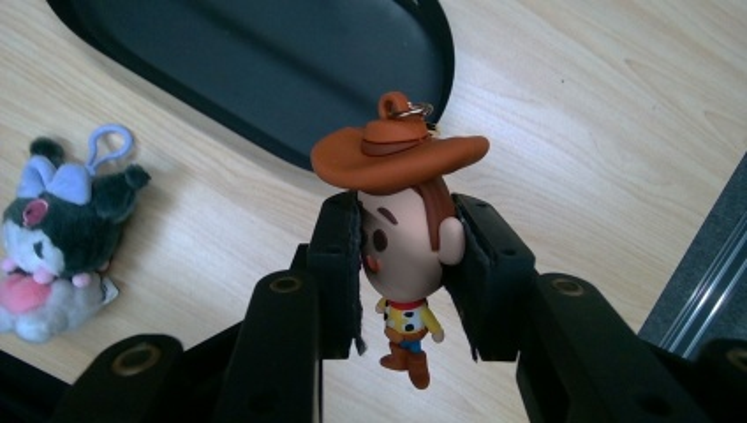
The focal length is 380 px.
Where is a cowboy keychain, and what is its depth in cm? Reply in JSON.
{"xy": [384, 161], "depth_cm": 8.6}
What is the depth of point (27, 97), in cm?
27.6
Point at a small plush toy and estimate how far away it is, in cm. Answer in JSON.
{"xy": [69, 212], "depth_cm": 23.7}
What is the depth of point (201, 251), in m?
0.29
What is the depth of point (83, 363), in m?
0.29
